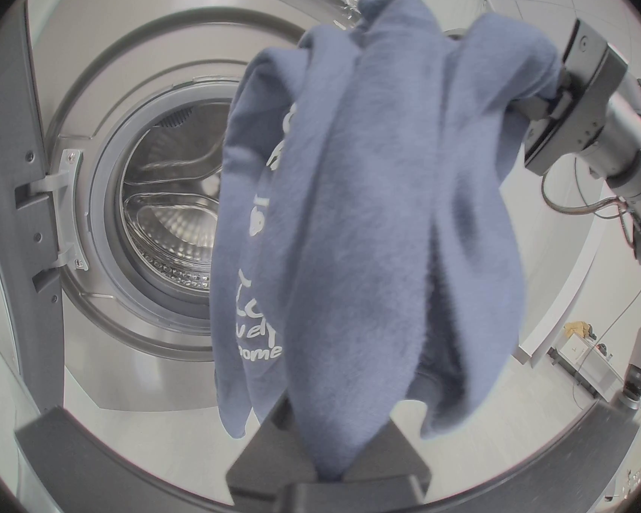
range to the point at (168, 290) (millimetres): 257
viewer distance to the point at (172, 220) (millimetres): 410
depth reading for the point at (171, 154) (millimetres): 337
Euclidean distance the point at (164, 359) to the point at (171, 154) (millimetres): 409
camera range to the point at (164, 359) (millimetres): 238
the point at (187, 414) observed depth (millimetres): 337
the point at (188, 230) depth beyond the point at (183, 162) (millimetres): 76
